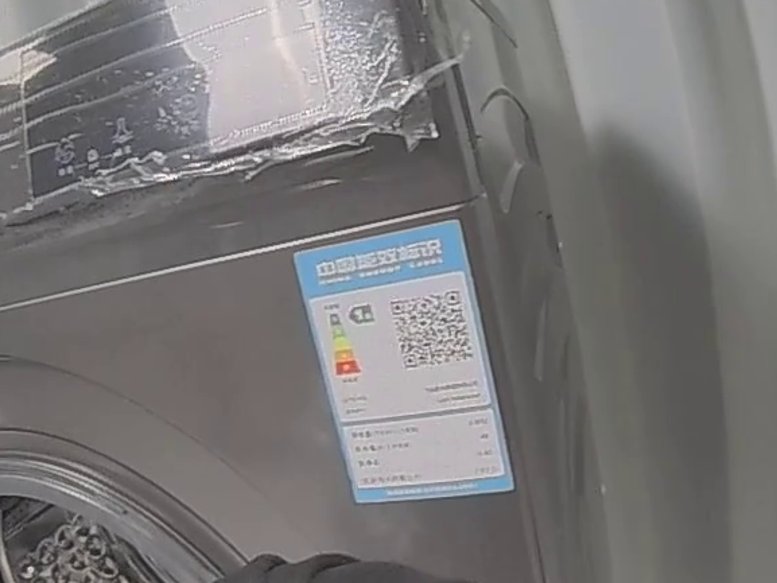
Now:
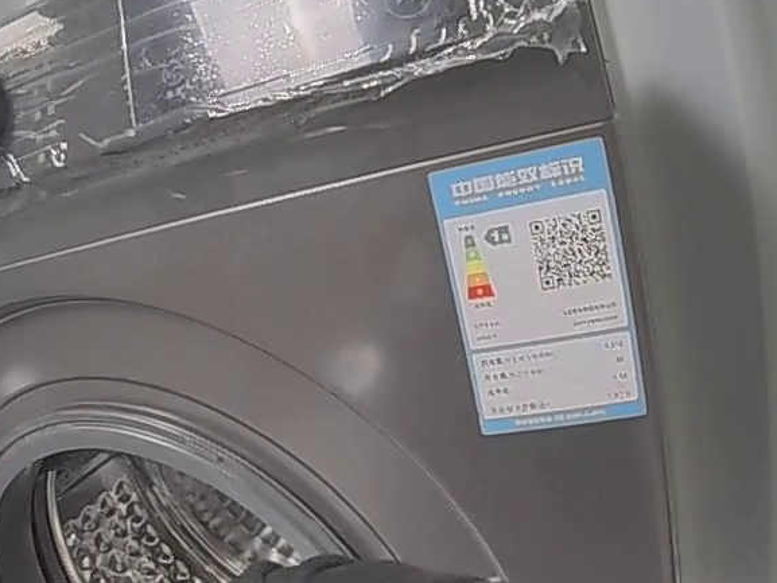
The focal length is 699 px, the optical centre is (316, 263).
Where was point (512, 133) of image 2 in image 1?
[372, 215]
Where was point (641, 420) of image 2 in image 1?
[509, 494]
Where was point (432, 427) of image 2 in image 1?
[310, 495]
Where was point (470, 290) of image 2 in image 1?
[338, 365]
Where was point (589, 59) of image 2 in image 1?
[443, 143]
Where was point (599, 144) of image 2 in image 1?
[457, 226]
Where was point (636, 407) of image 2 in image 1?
[503, 481]
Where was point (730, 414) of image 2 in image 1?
[687, 452]
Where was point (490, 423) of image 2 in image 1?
[363, 493]
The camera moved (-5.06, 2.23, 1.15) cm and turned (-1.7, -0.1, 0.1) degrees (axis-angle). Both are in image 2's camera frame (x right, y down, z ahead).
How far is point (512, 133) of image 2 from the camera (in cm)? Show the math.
Same point in image 1: (372, 215)
Lens distortion: small
Without the rotation = (372, 215) rotated by (1.7, 0.1, -0.1) degrees = (373, 194)
Disparity in x = 373 − 512 = -139 px
Pixels from centre = 373 − 316 = 57 px
Depth = (focal length × move right − pixels from centre × move ahead) ÷ disparity = (699 × (-5.06) − 57 × 1.15) ÷ (-139) = (-3536.94 − 65.55) ÷ (-139) = -3602.49 ÷ (-139) = 25.9 cm
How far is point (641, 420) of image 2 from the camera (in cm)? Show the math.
Same point in image 1: (509, 494)
Lens distortion: too large to triangulate
Estimated depth ≈ 25.7 cm
